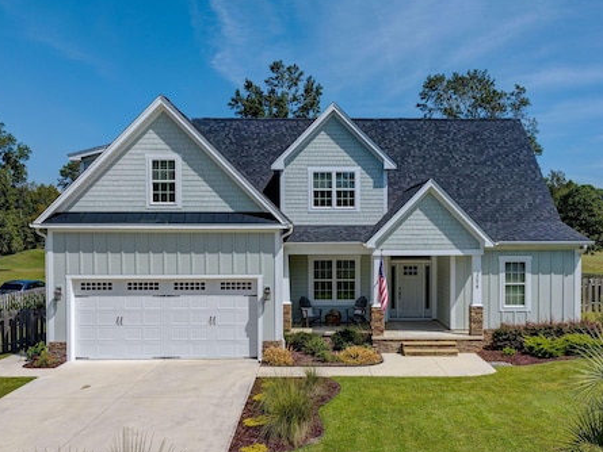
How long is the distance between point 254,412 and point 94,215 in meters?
8.31

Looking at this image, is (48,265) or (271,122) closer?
(48,265)

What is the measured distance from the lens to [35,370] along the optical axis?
14.1 meters

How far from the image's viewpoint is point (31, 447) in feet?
29.0

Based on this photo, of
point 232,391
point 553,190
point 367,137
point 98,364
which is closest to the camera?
point 232,391

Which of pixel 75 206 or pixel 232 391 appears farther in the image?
pixel 75 206

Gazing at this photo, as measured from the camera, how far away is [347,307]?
1812cm

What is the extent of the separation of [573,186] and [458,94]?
1992 cm

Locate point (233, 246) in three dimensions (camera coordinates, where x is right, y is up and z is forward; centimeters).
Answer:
(-206, -64, 1469)

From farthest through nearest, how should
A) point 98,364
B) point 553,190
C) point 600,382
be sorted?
point 553,190 → point 98,364 → point 600,382

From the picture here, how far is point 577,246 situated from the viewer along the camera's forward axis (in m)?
16.2

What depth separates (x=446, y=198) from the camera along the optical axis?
50.2ft

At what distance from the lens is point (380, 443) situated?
8422mm

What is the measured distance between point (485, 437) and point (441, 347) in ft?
22.2

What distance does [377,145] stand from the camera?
63.4 feet

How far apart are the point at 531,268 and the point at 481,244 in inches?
103

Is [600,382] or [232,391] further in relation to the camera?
[232,391]

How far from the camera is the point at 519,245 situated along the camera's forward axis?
1627 cm

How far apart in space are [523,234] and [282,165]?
9072 mm

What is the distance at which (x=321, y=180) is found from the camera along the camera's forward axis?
17945mm

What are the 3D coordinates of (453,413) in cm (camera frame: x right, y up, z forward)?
(320, -395, 978)

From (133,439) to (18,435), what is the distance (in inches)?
90.6

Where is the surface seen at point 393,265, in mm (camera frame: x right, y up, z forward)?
(3615, -1558, 18311)
